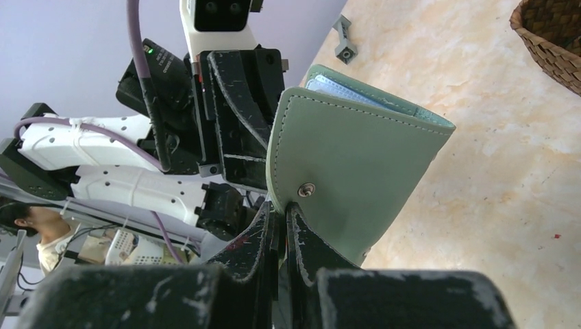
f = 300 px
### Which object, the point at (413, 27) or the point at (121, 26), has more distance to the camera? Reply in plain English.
The point at (121, 26), it's more distant.

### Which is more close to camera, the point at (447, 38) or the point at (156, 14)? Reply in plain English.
The point at (447, 38) sits closer.

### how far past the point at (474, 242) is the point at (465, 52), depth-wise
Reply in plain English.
Looks like 3.8 inches.

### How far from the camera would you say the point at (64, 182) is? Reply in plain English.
Close to 16.8 inches.

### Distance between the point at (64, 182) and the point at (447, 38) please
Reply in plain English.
roughly 22.9 inches

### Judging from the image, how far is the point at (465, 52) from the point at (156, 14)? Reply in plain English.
It's about 24.9 inches.

